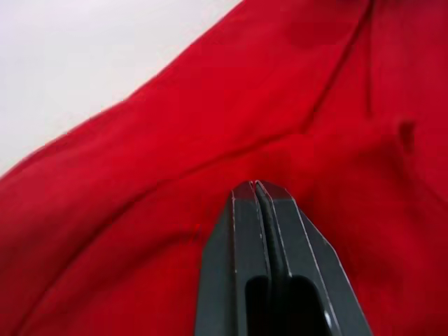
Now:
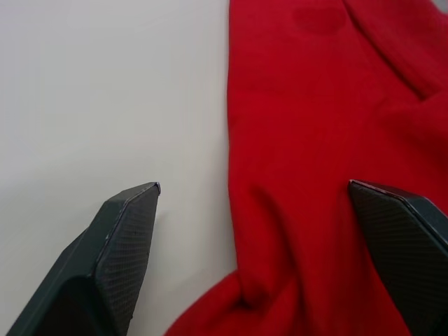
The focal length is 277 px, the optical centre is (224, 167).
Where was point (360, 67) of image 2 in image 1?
[232, 28]
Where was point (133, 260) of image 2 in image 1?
on the gripper
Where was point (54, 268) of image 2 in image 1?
on the gripper
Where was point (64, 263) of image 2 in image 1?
on the gripper
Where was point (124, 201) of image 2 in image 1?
on the gripper
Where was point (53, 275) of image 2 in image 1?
on the gripper
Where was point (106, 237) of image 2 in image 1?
on the gripper
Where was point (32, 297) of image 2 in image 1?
on the gripper
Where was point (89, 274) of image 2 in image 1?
on the gripper
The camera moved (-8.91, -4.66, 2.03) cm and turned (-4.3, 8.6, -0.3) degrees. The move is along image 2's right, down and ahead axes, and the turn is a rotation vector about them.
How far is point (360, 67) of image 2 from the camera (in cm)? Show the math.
Match in image 1: (232, 28)
Lens distortion: small
Without the rotation = (232, 28) rotated by (4.3, -8.6, 0.3) degrees = (191, 0)
Disparity in x = 191 - 360 = -169 px
Pixels from centre = 191 - 224 = -33 px
Depth = (focal length · move right - pixels from centre · move ahead) / disparity = (277 · (-8.91) - (-33) · 2.03) / (-169) = (-2468.07 - (-66.99)) / (-169) = -2401.08 / (-169) = 14.2 cm
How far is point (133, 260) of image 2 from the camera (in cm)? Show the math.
Match in image 1: it moves with the camera, so can't triangulate
Estimated depth ≈ 7.1 cm
